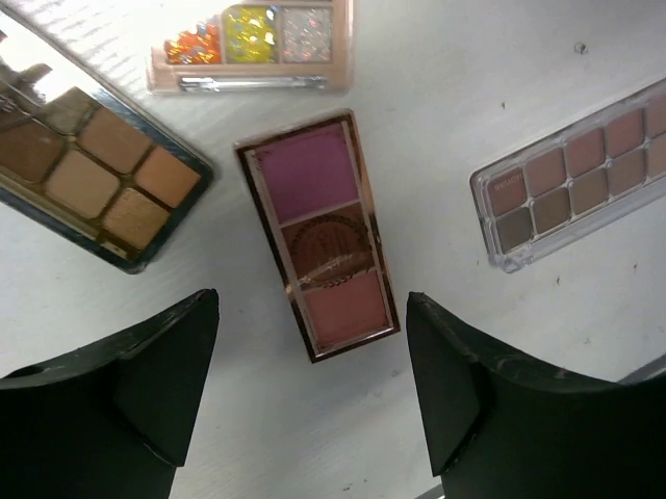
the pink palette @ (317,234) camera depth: 17.0 cm
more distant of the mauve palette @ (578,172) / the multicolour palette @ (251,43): The mauve palette
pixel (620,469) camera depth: 4.6 cm
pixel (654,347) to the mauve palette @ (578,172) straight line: 15.8 cm
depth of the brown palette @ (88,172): 14.0 cm
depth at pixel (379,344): 20.7 cm
